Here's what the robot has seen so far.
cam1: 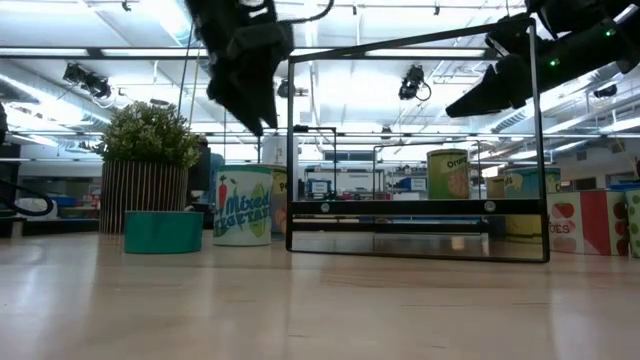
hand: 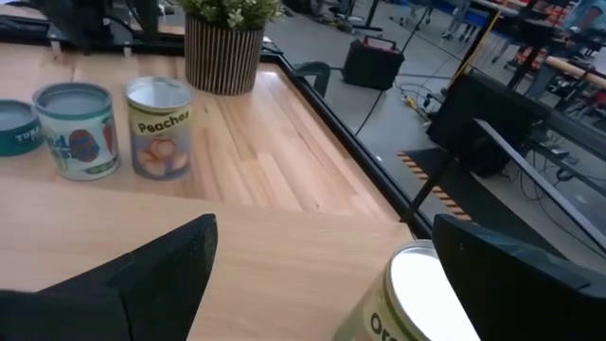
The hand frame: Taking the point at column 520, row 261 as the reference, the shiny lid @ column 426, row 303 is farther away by 7.3 centimeters.
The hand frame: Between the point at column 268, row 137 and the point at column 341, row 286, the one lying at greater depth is the point at column 268, row 137.
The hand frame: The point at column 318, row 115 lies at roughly 57.5 centimeters from the camera.
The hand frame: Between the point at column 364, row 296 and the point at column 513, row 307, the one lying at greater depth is the point at column 364, row 296.
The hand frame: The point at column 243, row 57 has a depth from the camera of 51.2 centimeters.
